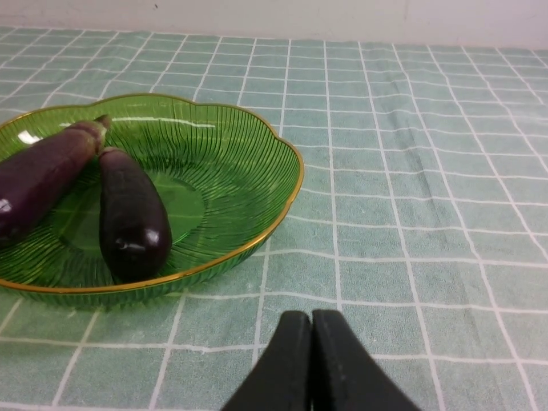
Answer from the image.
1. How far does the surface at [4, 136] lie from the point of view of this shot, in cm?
41.4 cm
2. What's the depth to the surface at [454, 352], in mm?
280 mm
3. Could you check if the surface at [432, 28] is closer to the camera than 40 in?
yep
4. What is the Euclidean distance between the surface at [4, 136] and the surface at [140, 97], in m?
0.112 m
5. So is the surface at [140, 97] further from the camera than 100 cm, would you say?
nope
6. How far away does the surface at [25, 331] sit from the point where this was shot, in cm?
29.2 cm
